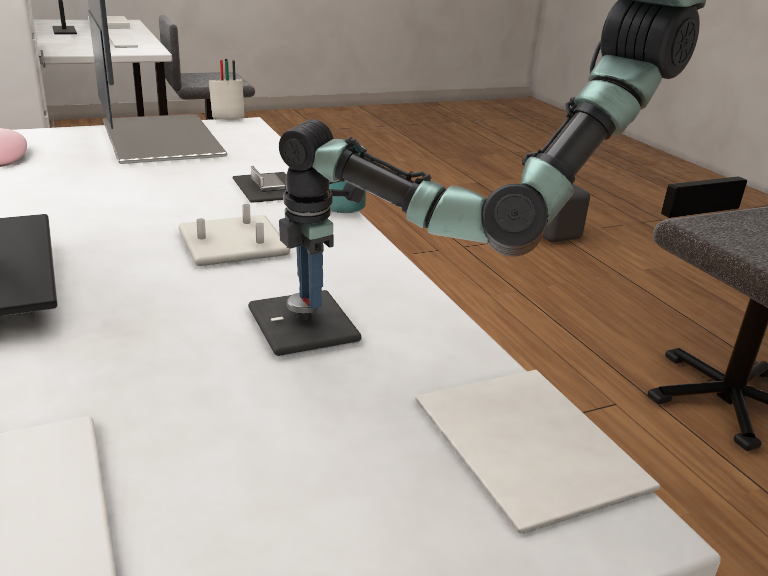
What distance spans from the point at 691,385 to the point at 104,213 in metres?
1.804

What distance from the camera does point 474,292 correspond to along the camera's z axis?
2.910 metres

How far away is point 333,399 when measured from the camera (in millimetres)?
993

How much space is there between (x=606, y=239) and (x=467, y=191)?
106.93 inches

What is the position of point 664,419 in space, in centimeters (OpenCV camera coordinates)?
(85.7, 40.2, 223.5)

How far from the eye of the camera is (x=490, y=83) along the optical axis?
5985mm

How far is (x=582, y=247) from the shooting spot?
337.5 centimetres

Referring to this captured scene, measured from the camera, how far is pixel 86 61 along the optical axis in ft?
9.996

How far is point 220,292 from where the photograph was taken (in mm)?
1242

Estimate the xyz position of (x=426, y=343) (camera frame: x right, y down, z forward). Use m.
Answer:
(0.066, 0.086, 1.135)

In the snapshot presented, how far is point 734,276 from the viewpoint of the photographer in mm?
1958

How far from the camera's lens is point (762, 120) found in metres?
4.188

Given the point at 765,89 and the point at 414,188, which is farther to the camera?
the point at 765,89

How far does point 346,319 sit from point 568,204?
2370 mm

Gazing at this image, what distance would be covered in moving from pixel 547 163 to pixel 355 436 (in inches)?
16.51

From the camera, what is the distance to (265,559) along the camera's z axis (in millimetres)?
745

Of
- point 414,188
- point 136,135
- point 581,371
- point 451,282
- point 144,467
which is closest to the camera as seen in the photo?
point 144,467

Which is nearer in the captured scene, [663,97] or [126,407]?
[126,407]

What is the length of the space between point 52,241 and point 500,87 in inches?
200.63

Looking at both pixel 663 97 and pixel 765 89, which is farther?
pixel 663 97

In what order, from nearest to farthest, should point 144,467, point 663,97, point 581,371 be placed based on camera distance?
point 144,467, point 581,371, point 663,97

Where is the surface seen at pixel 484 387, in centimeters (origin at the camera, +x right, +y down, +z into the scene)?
(14.1, 13.9, 102.5)

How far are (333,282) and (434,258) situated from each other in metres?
1.902
